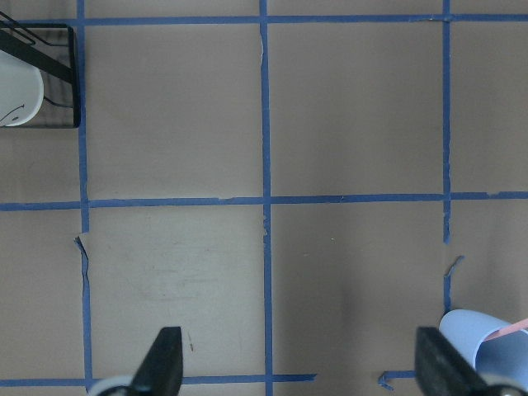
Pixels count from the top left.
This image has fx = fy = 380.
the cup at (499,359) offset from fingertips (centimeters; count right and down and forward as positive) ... 27.0, 17.1, 28.9
